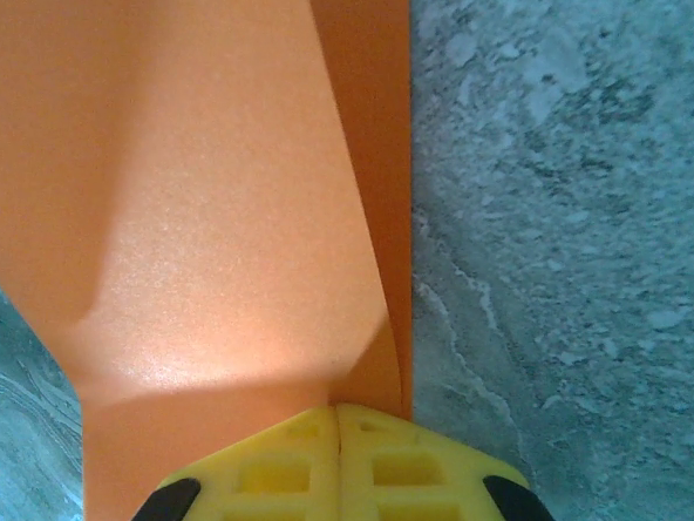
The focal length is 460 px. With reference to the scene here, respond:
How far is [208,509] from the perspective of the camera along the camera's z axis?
0.057 m

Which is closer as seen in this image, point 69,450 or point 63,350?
point 63,350

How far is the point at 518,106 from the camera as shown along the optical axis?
0.061 metres

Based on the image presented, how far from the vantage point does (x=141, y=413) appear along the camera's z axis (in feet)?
0.376

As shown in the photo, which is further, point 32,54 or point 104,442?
point 104,442

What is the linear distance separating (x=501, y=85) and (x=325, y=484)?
5.9 centimetres

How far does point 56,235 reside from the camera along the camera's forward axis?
0.333 feet

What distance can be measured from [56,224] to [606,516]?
0.121 m

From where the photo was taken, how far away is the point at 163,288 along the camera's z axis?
0.312ft

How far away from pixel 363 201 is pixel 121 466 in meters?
0.108

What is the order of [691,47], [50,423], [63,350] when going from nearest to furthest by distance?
[691,47] → [63,350] → [50,423]

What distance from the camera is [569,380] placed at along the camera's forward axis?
0.071 metres

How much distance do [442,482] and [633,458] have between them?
0.031 metres

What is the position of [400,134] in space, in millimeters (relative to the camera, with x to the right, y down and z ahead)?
(8, -19, 68)

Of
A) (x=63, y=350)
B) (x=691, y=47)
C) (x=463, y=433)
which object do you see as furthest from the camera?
(x=63, y=350)

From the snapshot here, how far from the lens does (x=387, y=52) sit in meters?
0.064

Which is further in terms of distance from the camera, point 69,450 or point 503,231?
point 69,450

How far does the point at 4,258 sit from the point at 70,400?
49 millimetres

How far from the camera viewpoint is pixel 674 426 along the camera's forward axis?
0.220 ft

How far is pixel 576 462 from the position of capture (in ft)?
0.247

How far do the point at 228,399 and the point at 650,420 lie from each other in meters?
0.078

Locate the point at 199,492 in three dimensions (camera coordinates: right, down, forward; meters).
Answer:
(-0.020, 0.031, 0.061)

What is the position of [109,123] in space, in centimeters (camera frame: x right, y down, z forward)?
(-4.4, -2.6, 8.4)
